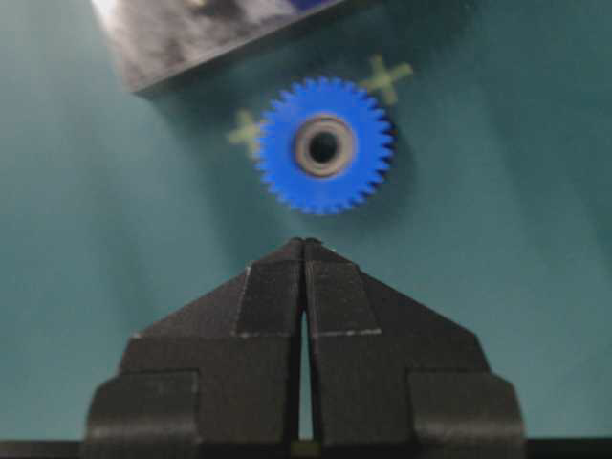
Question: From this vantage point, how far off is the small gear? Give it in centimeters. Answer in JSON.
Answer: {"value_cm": 29.5}

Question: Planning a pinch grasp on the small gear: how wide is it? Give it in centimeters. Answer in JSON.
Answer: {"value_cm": 6.1}

